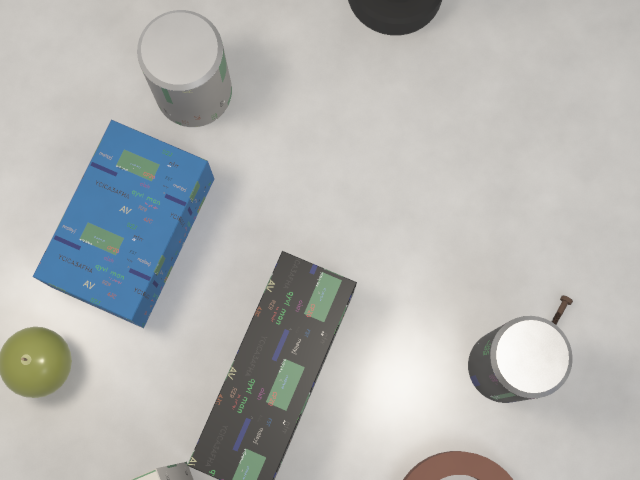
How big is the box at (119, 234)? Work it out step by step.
Actual size ≈ 15.6 cm
Edges: (87, 303), (164, 142)
Apparent size = √((164 - 87)² + (303 - 142)²) = 178 px
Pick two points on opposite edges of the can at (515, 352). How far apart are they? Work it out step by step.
Actual size ≈ 6.3 cm
Edges: (502, 325), (538, 397)
Apparent size = √((538 - 502)² + (397 - 325)²) = 80 px
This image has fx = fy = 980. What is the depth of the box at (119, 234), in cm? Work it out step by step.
Distance = focal length × actual size / apparent size = 980 × 15.6 / 178 = 85.9 cm
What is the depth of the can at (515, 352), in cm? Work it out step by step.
Distance = focal length × actual size / apparent size = 980 × 6.3 / 80 = 77.2 cm
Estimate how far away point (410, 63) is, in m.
0.958
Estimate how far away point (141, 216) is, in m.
0.859
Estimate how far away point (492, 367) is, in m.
0.784
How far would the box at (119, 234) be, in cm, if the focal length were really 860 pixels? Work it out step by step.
Distance = focal length × actual size / apparent size = 860 × 15.6 / 178 = 75.4 cm
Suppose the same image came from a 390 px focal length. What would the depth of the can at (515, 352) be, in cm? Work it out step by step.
Distance = focal length × actual size / apparent size = 390 × 6.3 / 80 = 30.7 cm
